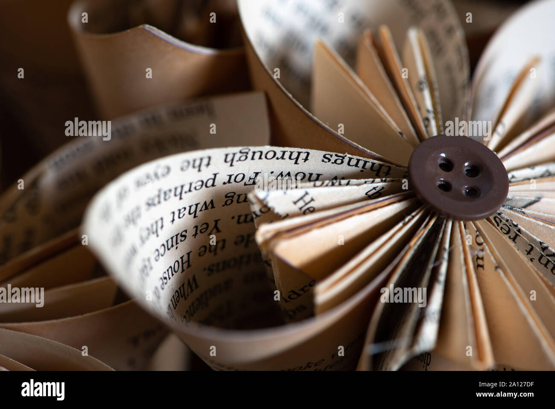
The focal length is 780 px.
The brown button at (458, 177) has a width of 15 mm.
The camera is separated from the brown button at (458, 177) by 113 mm.
